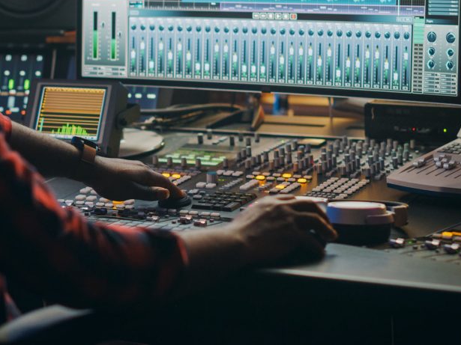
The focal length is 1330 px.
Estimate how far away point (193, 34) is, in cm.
256.0
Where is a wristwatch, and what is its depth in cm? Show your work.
Pixel: (85, 155)
Endpoints: (82, 176), (85, 139)
Apparent size = sqrt((85 - 82)^2 + (176 - 139)^2) = 37 px
Real size: about 6.1 cm
Distance from the camera = focal length * real size / apparent size = 1330 * 6.1 / 37 = 219.3 cm
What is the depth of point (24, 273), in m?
1.656
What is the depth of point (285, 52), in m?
2.497
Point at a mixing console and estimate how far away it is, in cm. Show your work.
Pixel: (246, 176)
Endpoints: (61, 203), (423, 149)
Apparent size = sqrt((423 - 61)^2 + (203 - 149)^2) = 366 px
Real size: about 63.8 cm
Distance from the camera = focal length * real size / apparent size = 1330 * 63.8 / 366 = 231.8 cm
